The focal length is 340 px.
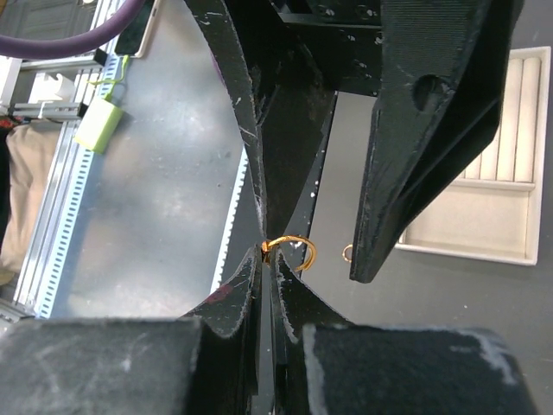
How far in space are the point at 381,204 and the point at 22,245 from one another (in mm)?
947

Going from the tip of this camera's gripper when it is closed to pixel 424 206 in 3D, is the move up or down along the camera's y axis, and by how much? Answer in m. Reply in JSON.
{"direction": "up", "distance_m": 0.022}

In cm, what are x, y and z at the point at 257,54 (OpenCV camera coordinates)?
(-0.7, -5.3, 11.6)

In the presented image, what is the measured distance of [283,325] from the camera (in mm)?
71

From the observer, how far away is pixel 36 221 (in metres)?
0.70

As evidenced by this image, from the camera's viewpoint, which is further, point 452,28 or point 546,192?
point 546,192

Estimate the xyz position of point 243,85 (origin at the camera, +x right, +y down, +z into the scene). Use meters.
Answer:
(-0.012, -0.045, 0.121)

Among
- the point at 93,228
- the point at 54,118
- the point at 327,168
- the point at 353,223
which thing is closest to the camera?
the point at 353,223

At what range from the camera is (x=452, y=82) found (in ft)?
0.26

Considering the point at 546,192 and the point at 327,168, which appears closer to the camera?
the point at 546,192

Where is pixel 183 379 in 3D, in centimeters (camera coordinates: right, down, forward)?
(-0.8, 1.5, 3.0)

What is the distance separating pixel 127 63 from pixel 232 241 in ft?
1.45

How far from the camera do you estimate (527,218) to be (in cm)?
34.5

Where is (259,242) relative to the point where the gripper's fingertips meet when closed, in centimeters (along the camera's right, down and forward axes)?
(-2.0, 2.5, 32.6)

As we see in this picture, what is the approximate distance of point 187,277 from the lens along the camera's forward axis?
0.52 metres

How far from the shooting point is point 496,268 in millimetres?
356

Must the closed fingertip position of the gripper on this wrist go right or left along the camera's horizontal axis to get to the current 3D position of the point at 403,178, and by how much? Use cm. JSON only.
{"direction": "right", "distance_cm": 4.1}

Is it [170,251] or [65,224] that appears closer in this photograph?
[170,251]

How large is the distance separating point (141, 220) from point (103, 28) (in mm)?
497

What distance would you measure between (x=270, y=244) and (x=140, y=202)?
498 millimetres

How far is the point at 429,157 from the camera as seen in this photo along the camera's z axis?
4.34 inches

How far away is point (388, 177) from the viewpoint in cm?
10.3

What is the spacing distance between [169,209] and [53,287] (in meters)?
0.31

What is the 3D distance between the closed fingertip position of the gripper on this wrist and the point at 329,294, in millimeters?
298

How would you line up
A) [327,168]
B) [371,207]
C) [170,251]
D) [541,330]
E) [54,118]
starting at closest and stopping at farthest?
[371,207], [541,330], [327,168], [170,251], [54,118]

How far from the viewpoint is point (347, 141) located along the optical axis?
0.45 meters

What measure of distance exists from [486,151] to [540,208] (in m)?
0.08
